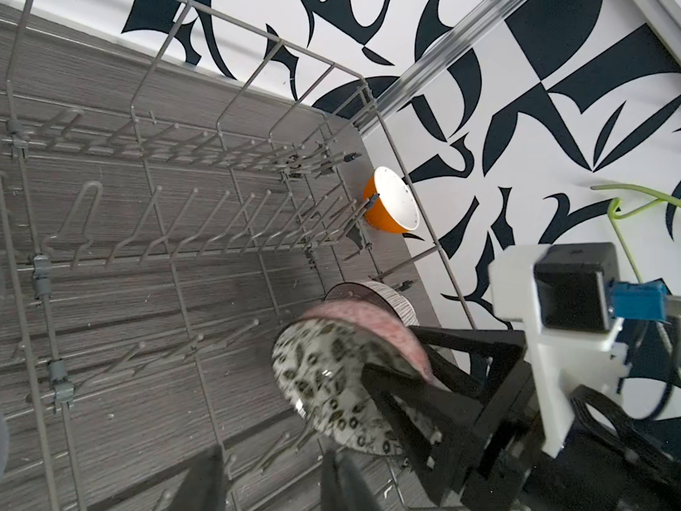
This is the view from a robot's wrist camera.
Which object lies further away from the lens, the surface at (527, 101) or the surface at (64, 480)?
the surface at (527, 101)
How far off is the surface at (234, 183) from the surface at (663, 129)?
around 59.7 cm
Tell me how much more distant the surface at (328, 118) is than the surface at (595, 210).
around 12.4 cm
